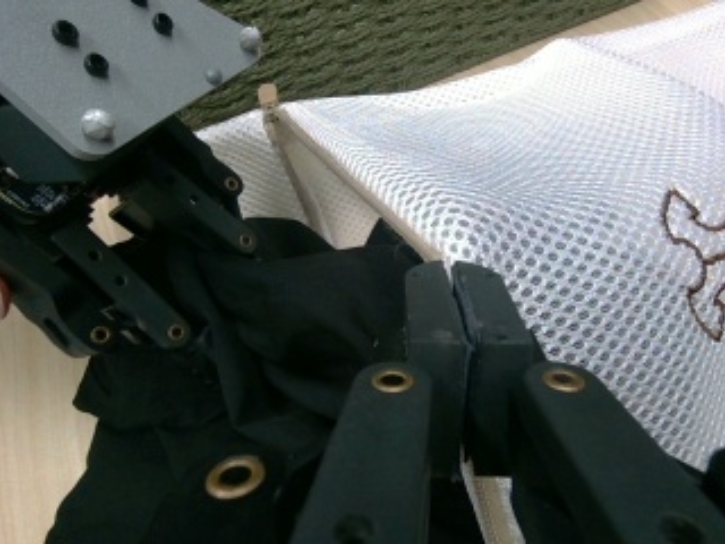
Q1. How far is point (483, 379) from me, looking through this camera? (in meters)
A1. 0.079 m.

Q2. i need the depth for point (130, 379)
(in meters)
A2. 0.216 m.

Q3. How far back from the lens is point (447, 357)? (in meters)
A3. 0.079 m.

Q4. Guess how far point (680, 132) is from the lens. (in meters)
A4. 0.193 m.

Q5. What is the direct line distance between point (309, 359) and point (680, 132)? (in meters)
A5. 0.176 m.

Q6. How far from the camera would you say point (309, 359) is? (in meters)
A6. 0.179 m.

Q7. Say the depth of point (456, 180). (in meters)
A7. 0.169 m.

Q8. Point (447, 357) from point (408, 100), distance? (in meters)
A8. 0.196 m.

